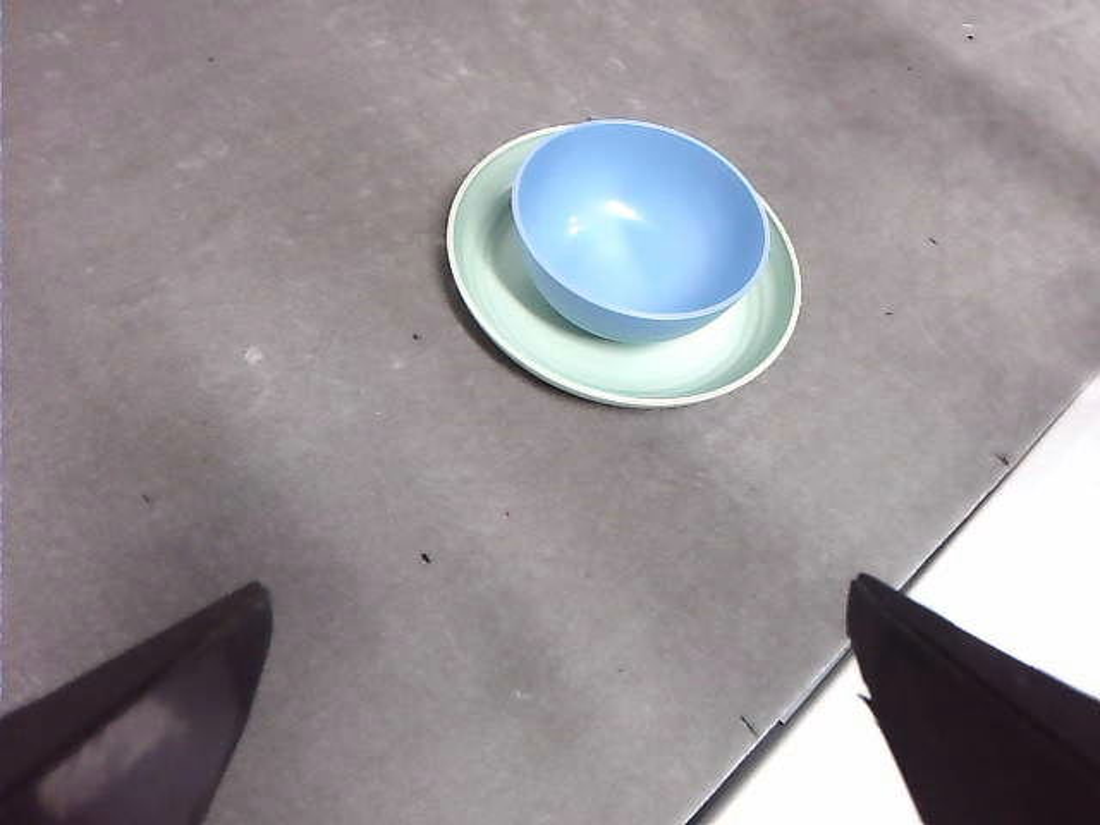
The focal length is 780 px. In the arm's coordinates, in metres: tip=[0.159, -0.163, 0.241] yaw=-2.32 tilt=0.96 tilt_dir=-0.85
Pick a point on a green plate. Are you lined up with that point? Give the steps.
Green plate: at (693, 368)
Going straight down, the gripper lands at: (488, 808)
Gap right in the image ≈ 0.100 m
Gap up in the image ≈ 0.214 m
Image right, in the arm's axes = (cos(yaw), sin(yaw)) = (cos(-2.32), sin(-2.32)) = (-0.681, -0.732)
Image up, in the arm's axes = (-sin(yaw), cos(yaw)) = (0.732, -0.681)
Move = gap right × image right + gap up × image up = 0.100 × (-0.681, -0.732) + 0.214 × (0.732, -0.681) = (0.089, -0.219) m
Target = tip + move = (0.159, -0.163) + (0.089, -0.219) = (0.248, -0.382) m
Distance to move = √(0.089² + (-0.219)²) = 0.236 m
Lined up (within 0.02 m)? 0.236 ≥ 0.02, so no
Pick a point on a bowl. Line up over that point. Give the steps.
Bowl: at (643, 231)
Going straight down, the gripper lands at: (488, 808)
Gap right in the image ≈ 0.075 m
Gap up in the image ≈ 0.304 m
Image right, in the arm's axes = (cos(yaw), sin(yaw)) = (cos(-2.32), sin(-2.32)) = (-0.681, -0.732)
Image up, in the arm's axes = (-sin(yaw), cos(yaw)) = (0.732, -0.681)
Move = gap right × image right + gap up × image up = 0.075 × (-0.681, -0.732) + 0.304 × (0.732, -0.681) = (0.171, -0.262) m
Target = tip + move = (0.159, -0.163) + (0.171, -0.262) = (0.330, -0.425) m
Distance to move = √(0.171² + (-0.262)²) = 0.313 m
Lined up to begin with (within 0.02 m)? 0.313 ≥ 0.02, so no
